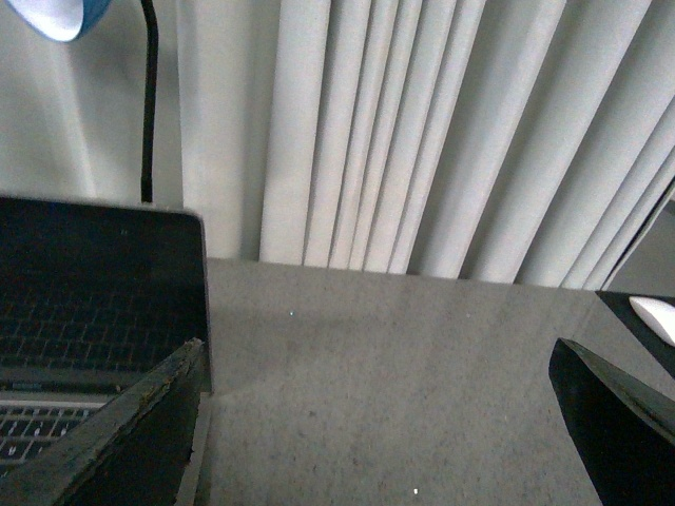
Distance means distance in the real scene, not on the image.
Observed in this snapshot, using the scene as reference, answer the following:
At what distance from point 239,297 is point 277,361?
11.1 cm

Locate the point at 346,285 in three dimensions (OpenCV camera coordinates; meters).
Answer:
(0.011, 0.036, 0.569)

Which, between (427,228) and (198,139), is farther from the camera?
(427,228)

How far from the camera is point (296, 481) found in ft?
1.099

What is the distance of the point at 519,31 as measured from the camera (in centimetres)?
44.2

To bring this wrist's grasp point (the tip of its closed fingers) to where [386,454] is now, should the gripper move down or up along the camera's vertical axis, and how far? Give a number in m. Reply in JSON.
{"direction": "down", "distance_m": 0.151}

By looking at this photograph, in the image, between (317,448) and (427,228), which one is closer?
(317,448)

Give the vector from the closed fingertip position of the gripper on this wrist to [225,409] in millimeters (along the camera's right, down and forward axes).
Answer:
(-110, 115, 278)

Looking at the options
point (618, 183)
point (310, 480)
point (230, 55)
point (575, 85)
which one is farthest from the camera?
point (618, 183)

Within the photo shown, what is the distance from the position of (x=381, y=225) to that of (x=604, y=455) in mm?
492

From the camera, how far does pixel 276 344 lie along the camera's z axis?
0.459 meters

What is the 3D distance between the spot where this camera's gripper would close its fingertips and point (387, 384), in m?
0.355

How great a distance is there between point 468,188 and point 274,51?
292mm

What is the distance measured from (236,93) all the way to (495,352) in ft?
1.396

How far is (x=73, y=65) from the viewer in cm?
42.4

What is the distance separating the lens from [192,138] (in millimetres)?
485

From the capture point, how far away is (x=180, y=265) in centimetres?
27.3

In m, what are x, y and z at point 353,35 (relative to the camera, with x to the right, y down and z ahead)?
(0.015, -0.223, 0.417)

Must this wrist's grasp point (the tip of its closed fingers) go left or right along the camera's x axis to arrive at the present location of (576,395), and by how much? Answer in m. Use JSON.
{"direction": "right", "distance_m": 0.044}

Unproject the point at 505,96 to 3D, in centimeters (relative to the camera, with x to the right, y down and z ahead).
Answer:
(19.0, -18.4, 47.5)

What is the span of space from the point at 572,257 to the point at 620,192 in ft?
0.366

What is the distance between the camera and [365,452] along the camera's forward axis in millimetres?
366

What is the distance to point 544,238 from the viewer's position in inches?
24.15

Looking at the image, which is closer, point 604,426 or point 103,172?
point 604,426

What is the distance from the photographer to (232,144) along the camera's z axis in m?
0.496

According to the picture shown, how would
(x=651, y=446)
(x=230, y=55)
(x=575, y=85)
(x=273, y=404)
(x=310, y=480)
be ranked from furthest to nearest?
(x=575, y=85)
(x=230, y=55)
(x=273, y=404)
(x=310, y=480)
(x=651, y=446)

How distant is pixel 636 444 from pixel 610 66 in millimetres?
505
